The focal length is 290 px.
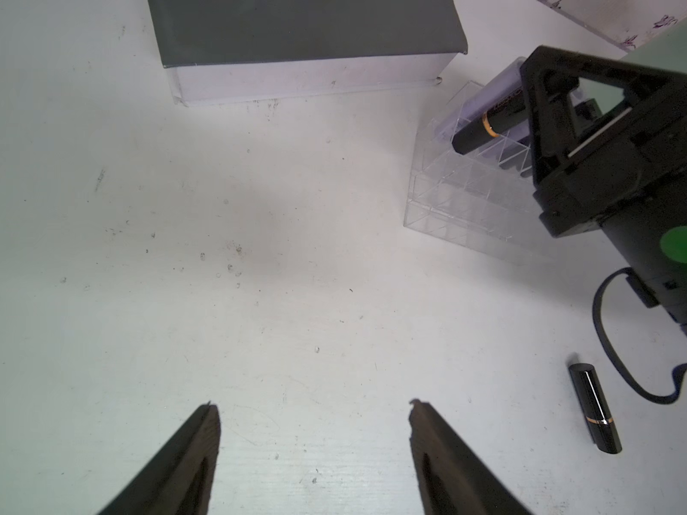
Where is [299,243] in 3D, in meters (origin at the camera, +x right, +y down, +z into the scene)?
(-0.039, -0.011, 0.241)

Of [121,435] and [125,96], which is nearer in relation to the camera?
[121,435]

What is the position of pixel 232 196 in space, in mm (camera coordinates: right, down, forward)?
(-90, -46, 226)

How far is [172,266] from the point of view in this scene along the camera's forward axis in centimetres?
20.3

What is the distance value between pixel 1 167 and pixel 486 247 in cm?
40.3

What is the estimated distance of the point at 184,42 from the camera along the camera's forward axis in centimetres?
18.8

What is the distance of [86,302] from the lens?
18.0cm

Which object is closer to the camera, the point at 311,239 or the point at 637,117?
the point at 637,117

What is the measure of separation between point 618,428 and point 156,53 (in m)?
0.57

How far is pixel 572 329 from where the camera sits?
1.120ft

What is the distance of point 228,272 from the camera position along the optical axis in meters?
0.22

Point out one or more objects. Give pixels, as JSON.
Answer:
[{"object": "clear organizer", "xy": [467, 201]}]

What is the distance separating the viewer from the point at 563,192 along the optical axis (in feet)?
0.52

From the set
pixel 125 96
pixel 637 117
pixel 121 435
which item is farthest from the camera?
pixel 125 96

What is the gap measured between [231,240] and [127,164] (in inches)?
3.62

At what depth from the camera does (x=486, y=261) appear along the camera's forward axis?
0.31 metres

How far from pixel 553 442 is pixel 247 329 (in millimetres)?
318

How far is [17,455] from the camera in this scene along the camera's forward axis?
15.8cm
